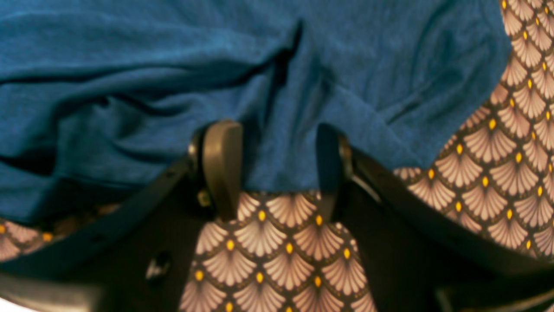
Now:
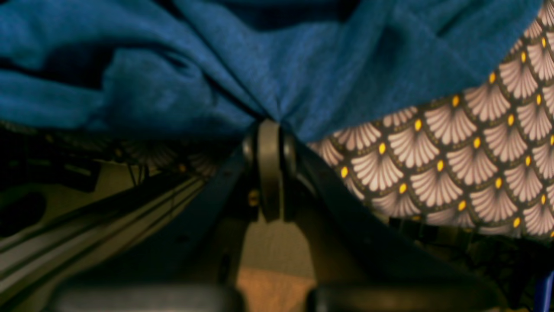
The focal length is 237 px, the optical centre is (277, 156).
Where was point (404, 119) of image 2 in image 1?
[360, 285]
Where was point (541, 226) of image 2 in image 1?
out of view
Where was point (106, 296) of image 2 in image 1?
on the gripper
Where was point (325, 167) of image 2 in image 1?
on the gripper
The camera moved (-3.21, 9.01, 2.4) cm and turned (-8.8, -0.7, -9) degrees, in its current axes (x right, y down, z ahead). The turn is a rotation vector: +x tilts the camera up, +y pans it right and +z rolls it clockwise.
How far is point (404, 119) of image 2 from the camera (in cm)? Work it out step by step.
Same point in image 1: (360, 285)
Lens distortion: small
Corrected for the turn = (360, 285) rotated by (8.8, 0.7, 9) degrees = (340, 252)
Shift in y = 252 - 119 = 133 px
Pixels from centre = 252 - 156 = 96 px
Depth = (focal length * move down - pixels from centre * move ahead) / shift = (237 * 9.01 - 96 * 2.4) / 133 = (2135.37 - 230.4) / 133 = 1904.97 / 133 = 14.3 cm
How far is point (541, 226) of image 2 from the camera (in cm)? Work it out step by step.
Same point in image 1: out of view, so can't triangulate
Depth by eye ~ 14.9 cm
